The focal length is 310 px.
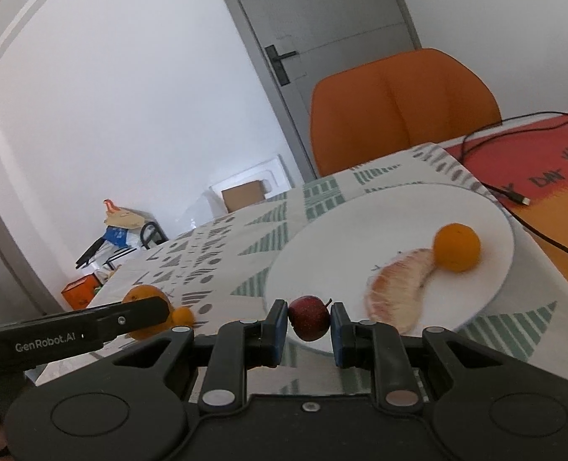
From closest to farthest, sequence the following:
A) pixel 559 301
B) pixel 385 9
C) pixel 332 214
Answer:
pixel 559 301, pixel 332 214, pixel 385 9

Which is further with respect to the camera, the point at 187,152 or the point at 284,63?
the point at 187,152

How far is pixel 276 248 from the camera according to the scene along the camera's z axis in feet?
1.264

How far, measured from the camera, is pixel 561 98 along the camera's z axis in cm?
53.6

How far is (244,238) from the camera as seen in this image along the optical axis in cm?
45.0

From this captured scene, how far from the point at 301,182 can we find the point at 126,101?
3.943 ft

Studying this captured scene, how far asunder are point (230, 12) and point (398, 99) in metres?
1.210

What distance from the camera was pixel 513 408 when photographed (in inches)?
1.63

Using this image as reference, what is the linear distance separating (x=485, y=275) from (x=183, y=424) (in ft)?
0.672

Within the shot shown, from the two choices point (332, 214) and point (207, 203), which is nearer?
point (332, 214)

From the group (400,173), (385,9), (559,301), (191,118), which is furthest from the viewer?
(191,118)

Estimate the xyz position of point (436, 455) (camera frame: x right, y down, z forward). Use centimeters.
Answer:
(2.4, 3.7, 3.7)

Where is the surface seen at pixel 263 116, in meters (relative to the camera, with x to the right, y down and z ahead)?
(-0.118, -0.624, 1.638)

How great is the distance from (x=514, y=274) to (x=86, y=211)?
242.6cm

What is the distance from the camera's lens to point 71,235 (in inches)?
81.86

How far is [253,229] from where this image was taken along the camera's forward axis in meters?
0.464

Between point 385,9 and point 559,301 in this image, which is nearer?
point 559,301

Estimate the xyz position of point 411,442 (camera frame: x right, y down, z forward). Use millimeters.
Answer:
(21, 37, 41)

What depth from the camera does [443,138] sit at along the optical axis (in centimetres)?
67.6

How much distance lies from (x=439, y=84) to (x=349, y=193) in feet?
1.554

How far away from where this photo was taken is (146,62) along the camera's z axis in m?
1.507

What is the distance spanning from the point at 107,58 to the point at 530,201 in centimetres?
210.6

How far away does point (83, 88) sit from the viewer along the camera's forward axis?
1.573m
